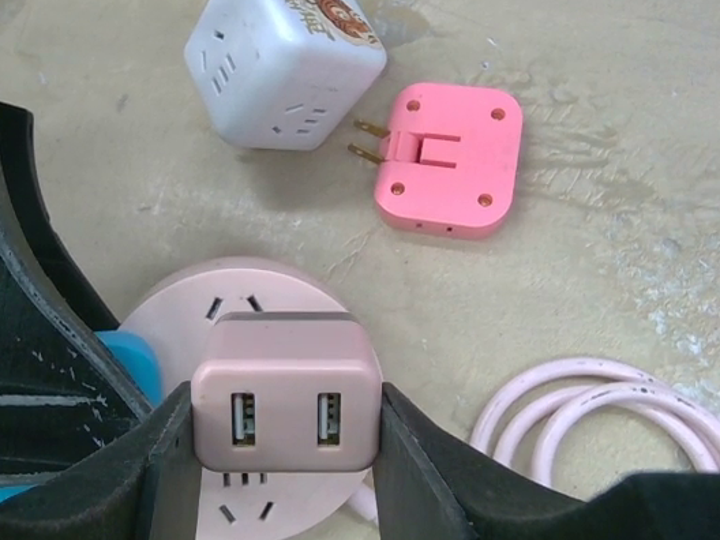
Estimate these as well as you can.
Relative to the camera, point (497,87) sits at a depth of 11.1 inches.
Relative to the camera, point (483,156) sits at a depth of 10.0 inches.
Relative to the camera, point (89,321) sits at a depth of 8.0 inches.
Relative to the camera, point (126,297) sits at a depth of 10.4 inches.
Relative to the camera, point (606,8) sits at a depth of 11.4 inches.
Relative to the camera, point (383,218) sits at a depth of 10.3 inches.
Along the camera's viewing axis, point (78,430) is 6.0 inches out.
